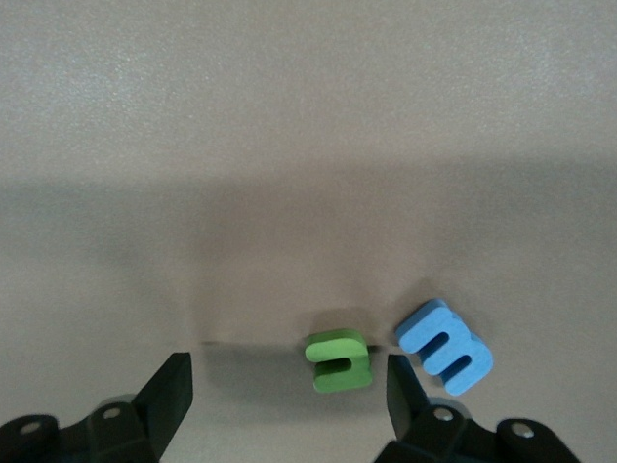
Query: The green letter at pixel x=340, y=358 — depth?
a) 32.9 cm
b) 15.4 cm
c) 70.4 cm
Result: b) 15.4 cm
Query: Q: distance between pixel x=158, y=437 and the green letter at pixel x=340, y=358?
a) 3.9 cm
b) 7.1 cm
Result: b) 7.1 cm
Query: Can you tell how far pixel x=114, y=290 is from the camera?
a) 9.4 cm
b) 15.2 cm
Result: b) 15.2 cm
